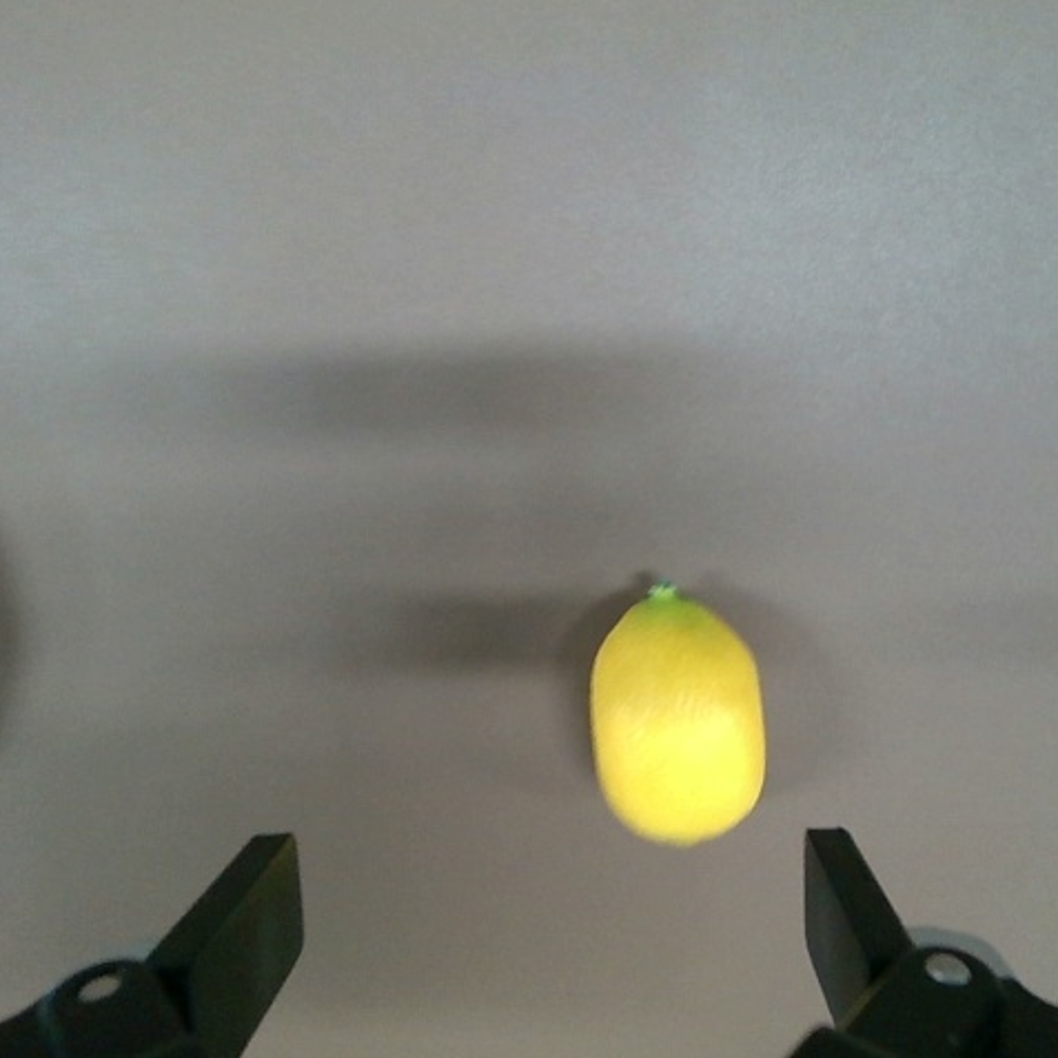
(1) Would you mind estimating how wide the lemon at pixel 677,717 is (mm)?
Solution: 57 mm
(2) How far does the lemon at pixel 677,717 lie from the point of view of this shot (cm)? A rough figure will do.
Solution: 27 cm
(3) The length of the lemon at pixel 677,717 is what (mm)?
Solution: 87 mm
